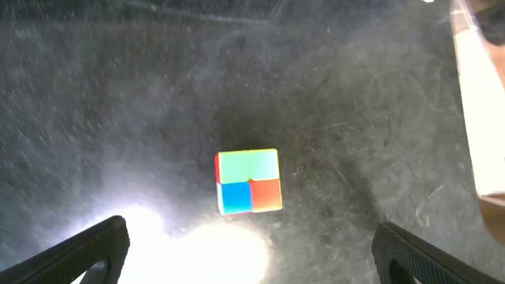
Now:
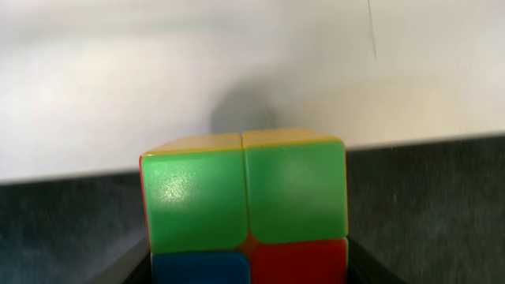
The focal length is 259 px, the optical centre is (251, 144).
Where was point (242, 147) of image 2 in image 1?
moved
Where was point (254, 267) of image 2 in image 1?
moved
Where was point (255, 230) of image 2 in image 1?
moved
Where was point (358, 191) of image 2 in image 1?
[301, 26]
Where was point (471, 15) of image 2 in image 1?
out of view
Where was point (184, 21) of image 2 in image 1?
out of view
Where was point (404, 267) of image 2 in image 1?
[333, 86]
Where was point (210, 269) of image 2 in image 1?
on the gripper
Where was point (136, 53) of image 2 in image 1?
out of view
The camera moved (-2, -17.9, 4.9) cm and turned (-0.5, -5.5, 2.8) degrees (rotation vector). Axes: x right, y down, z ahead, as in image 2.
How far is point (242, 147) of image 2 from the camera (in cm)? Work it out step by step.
Match in image 1: it moved, so can't triangulate
Depth ≈ 7.0 cm
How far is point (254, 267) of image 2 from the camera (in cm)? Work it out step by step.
Match in image 1: it moved, so can't triangulate
Depth ≈ 7.4 cm
